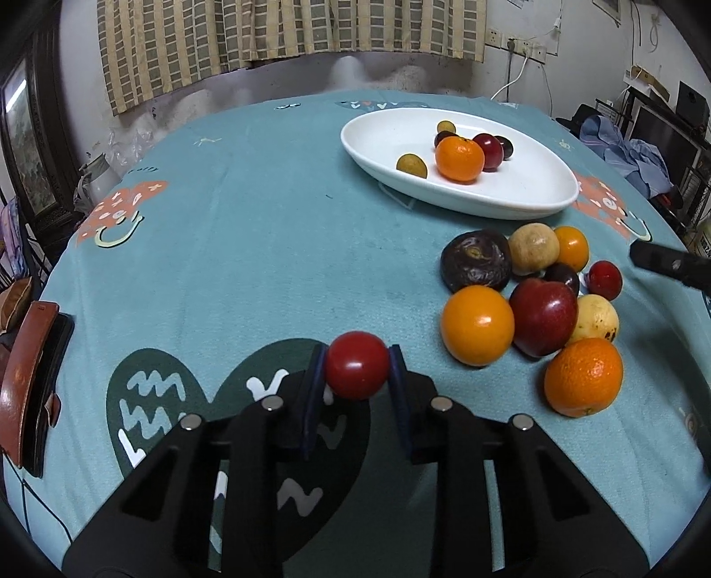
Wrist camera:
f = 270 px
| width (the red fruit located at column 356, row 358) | 2.6 cm |
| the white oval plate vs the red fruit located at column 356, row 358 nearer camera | The red fruit |
